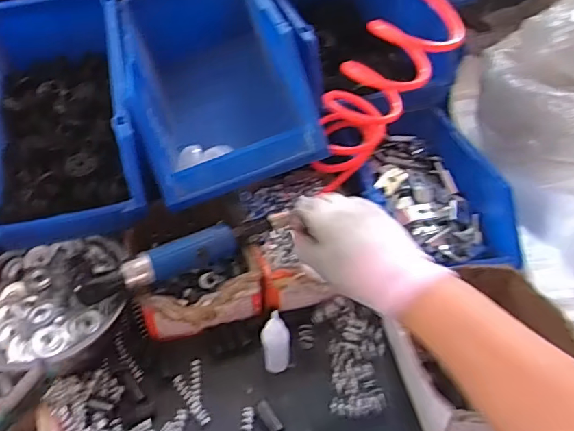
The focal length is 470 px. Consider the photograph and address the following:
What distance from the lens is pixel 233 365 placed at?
514 millimetres

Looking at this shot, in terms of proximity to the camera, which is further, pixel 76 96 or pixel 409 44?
pixel 76 96

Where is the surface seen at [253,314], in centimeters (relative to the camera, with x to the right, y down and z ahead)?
(-4.2, 10.8, 54.1)

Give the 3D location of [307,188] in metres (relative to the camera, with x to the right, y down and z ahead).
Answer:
(0.022, -0.037, 0.628)

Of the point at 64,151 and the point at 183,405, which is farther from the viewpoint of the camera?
the point at 64,151

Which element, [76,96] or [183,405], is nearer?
[183,405]

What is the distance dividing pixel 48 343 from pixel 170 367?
5.08 inches

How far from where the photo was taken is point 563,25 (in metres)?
0.586

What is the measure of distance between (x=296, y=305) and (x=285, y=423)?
4.70 inches

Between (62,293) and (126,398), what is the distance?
0.136 meters

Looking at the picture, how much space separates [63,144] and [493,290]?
52.5cm

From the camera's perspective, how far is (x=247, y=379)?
19.97 inches

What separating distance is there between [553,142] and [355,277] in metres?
0.317

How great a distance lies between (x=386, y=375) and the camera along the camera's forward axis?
1.675 ft

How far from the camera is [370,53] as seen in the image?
699 mm

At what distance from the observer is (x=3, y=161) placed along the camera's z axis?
21.46 inches

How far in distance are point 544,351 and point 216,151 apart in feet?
1.244

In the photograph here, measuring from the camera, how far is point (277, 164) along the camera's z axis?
0.532 m

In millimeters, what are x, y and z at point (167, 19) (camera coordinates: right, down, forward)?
(-181, -299, 665)

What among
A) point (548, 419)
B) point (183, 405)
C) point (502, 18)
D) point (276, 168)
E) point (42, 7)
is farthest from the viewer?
point (502, 18)

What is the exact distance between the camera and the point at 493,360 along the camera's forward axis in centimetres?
35.2

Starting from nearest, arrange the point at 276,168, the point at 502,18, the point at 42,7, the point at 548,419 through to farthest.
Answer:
1. the point at 548,419
2. the point at 276,168
3. the point at 42,7
4. the point at 502,18

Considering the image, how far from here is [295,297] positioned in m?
0.546
